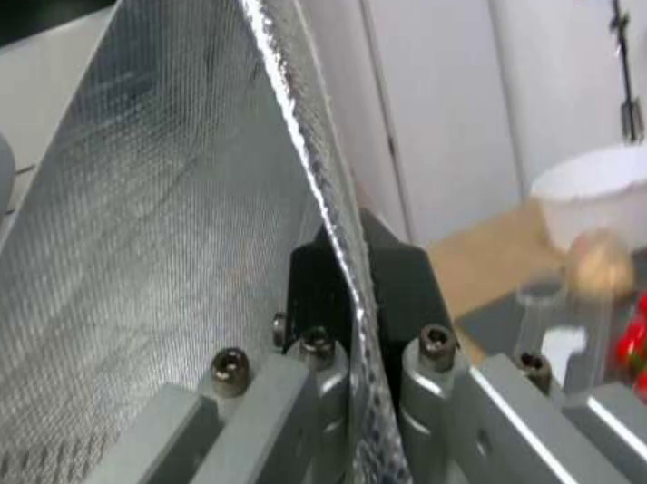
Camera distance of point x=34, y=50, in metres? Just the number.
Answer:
2.74
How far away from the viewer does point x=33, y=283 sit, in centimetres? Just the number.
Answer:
16
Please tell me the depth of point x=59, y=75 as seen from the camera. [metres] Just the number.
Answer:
2.77
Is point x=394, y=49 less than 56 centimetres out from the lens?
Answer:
no
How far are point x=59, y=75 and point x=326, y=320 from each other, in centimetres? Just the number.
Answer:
327
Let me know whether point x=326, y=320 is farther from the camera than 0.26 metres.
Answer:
no
